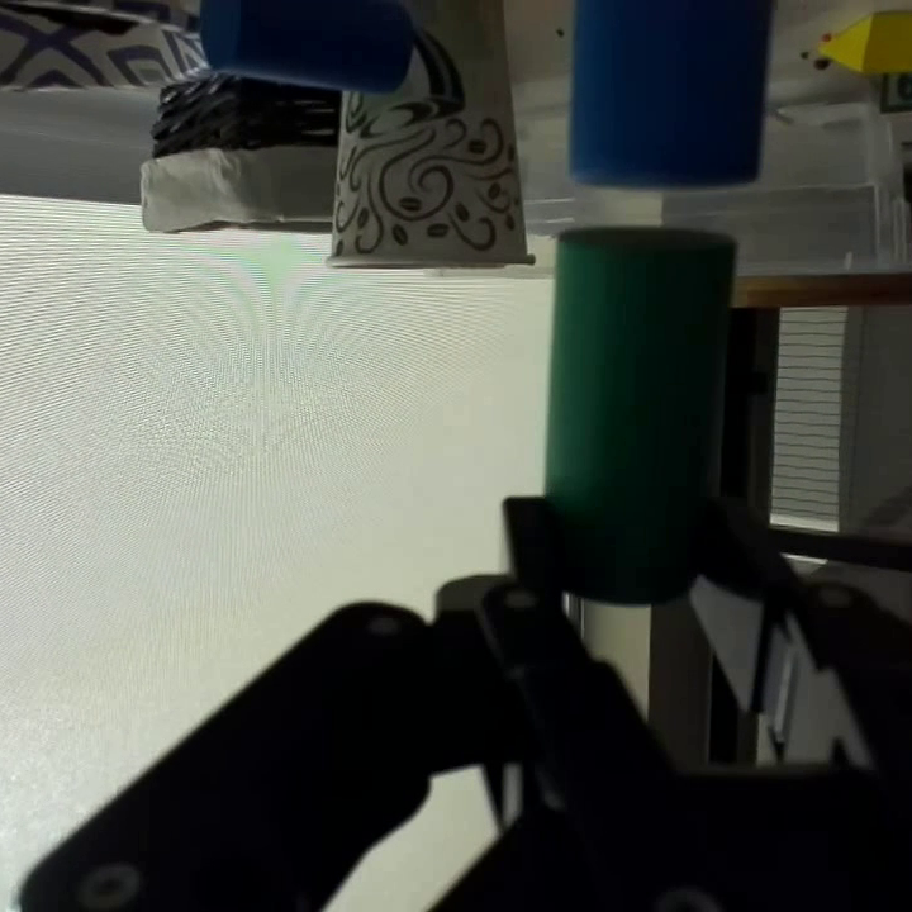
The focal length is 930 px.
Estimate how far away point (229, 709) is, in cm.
10.4
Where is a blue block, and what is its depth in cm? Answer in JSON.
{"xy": [668, 95], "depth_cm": 13.3}
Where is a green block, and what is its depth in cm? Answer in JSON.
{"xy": [640, 394], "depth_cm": 14.3}
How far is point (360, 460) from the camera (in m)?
0.918
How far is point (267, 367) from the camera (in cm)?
81.8
